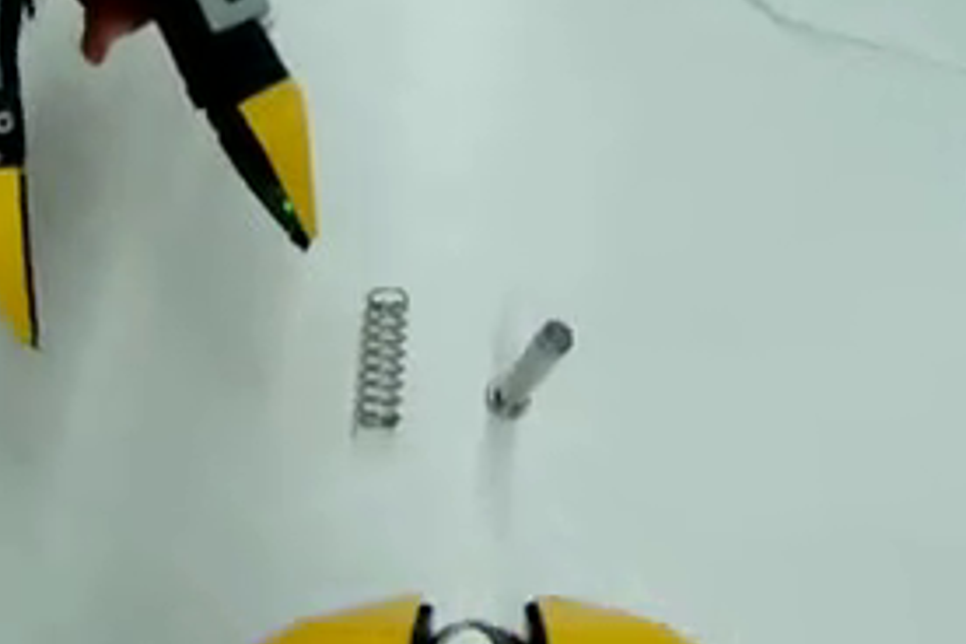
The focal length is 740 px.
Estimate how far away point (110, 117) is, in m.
0.30
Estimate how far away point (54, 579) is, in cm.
20.3
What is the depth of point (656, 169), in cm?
35.8
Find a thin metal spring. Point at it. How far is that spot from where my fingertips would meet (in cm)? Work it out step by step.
Where the fingertips would meet: at (502, 591), depth ≈ 12.5 cm
Thin metal spring: at (379, 386), depth ≈ 26.4 cm
Forward = object depth - fingertip depth = 26.4 - 12.5 = 13.9 cm
Right of the fingertips ≈ -4.1 cm
Down from the fingertips ≈ -1.4 cm
Total distance = √(forward² + right² + down²) = √(13.9² + (-4.1)² + (-1.4)²) = 14.6 cm
